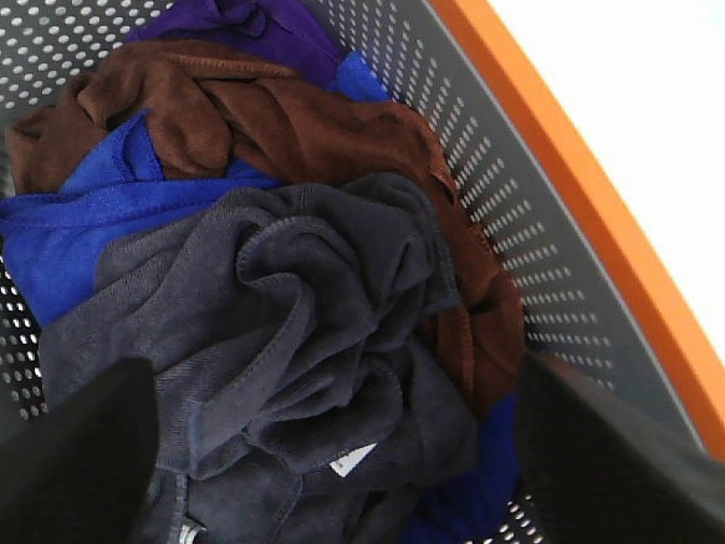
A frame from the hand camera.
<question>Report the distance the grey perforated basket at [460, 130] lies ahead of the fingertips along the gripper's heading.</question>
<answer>0.173 m</answer>
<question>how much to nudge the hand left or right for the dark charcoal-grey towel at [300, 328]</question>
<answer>Left 0.012 m</answer>
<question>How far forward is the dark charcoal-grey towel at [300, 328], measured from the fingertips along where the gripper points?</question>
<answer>0.131 m</answer>
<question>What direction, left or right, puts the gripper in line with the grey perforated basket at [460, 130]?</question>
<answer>Right</answer>
